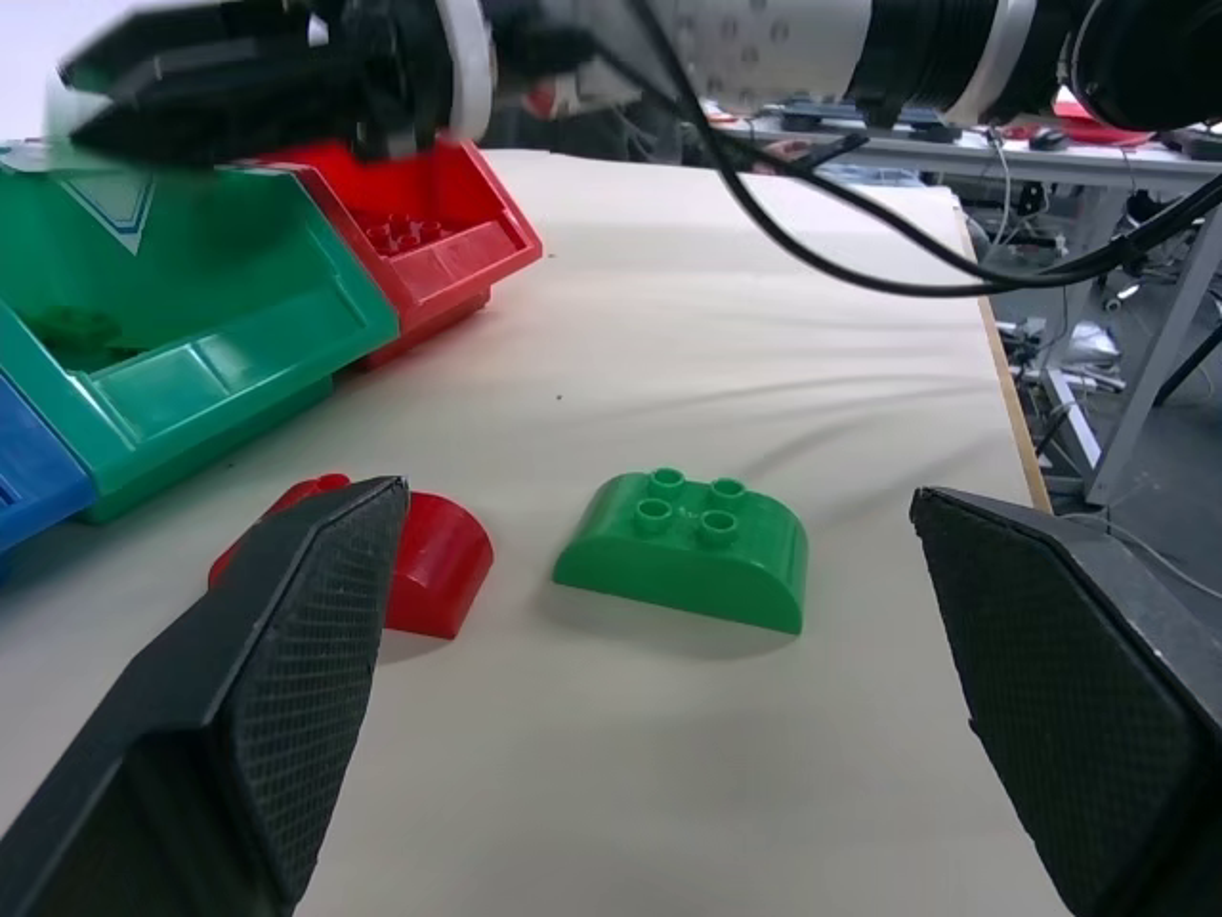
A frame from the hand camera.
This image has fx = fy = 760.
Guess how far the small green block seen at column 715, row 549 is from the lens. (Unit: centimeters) 17.8 cm
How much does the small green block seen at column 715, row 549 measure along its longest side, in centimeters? 5.7 cm
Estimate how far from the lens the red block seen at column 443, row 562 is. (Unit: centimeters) 17.9 cm
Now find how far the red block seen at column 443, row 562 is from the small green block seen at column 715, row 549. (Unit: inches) 2.5 in
